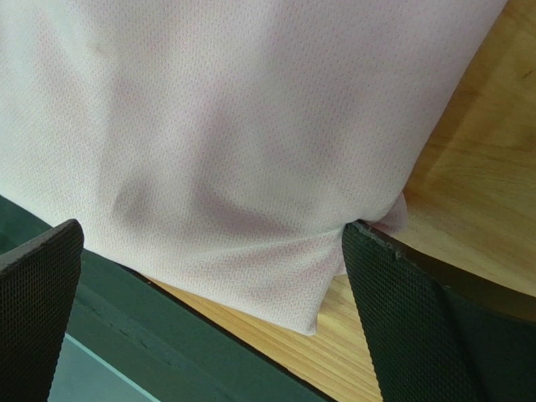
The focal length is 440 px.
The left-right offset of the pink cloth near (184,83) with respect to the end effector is 0.010m left.
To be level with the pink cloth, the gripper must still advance 0.034m.
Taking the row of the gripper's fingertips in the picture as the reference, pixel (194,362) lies below it.
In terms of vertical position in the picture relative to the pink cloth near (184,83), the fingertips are further down.
